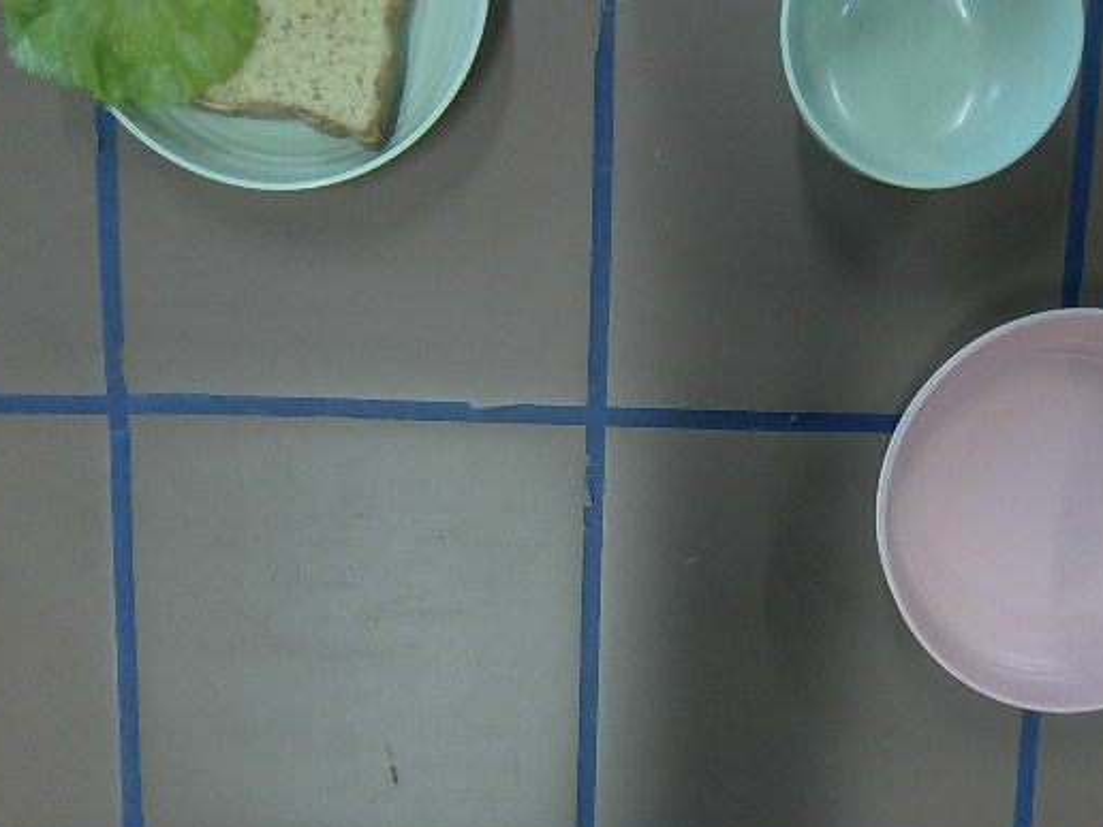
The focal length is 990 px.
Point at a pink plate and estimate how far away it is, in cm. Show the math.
Location: (1074, 486)
Edges: (1072, 310), (1072, 710)
Apparent size = 710 - 310 = 400 px
True size: about 20.6 cm
Depth = focal length * true size / apparent size = 990 * 20.6 / 400 = 51.0 cm
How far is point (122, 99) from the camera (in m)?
0.441
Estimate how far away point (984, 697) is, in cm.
53.8
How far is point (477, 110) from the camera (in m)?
0.487
